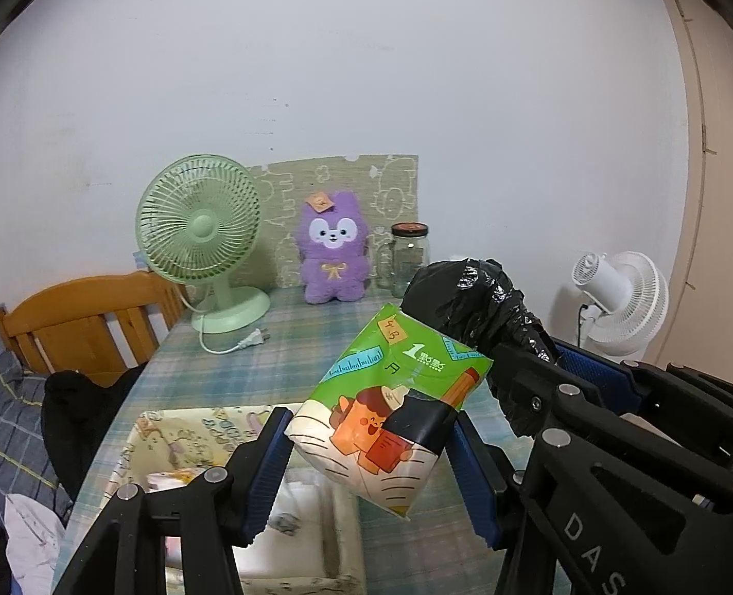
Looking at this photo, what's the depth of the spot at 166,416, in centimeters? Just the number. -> 22.9
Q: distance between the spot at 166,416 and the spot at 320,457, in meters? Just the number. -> 0.221
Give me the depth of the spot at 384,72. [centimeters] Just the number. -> 53.4
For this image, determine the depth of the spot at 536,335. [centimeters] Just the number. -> 11.2
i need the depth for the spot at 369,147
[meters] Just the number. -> 0.604
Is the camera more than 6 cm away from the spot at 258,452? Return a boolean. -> true
